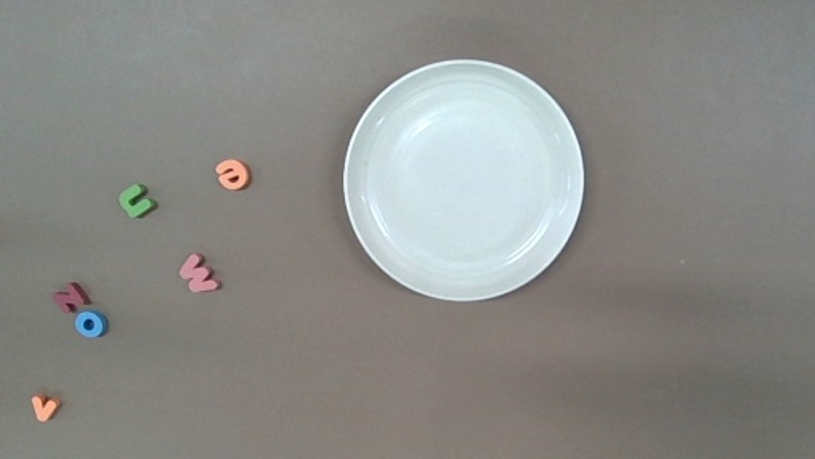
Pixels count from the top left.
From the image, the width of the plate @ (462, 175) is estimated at 19.9 cm.
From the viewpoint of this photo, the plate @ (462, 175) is 53.2 cm away.
